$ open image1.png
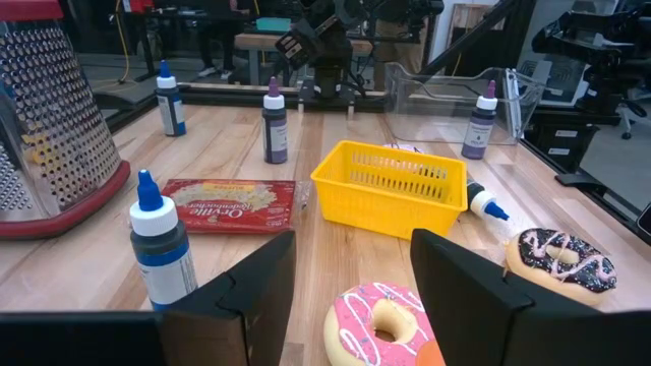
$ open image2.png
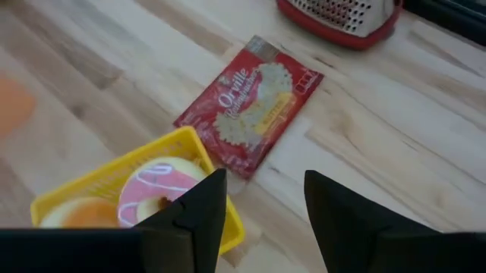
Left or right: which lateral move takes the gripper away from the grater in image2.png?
left
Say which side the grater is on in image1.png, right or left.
left
